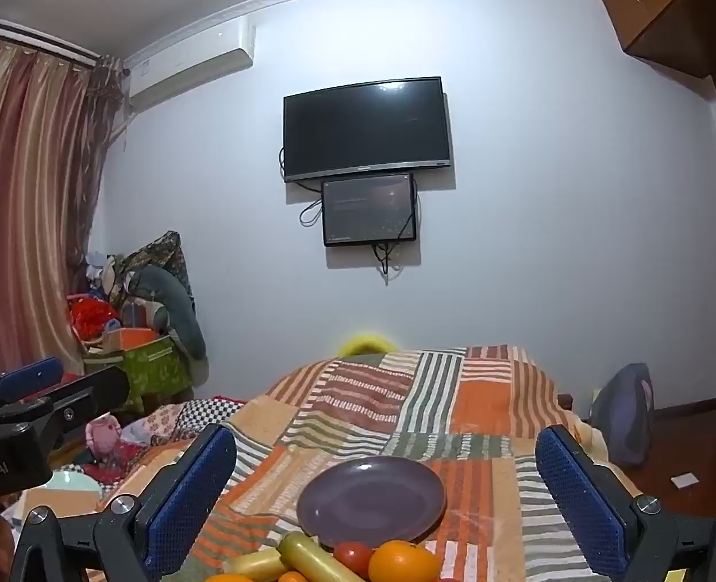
- I need the actual distance from the spot at pixel 342,382 to the spot at pixel 640,519, not the on-screen one. (Unit: m) Round it.
- 0.7 meters
- Is the spot at pixel 288,205 out past 0.9 meters from the camera? Yes or no?
- Yes
- How far is the spot at pixel 126,277 from me, looking through this camera? (Unit: m) Round it.
- 1.6 meters
- Is the spot at pixel 303,293 further back in the scene than the spot at pixel 342,382? Yes or no?
- Yes
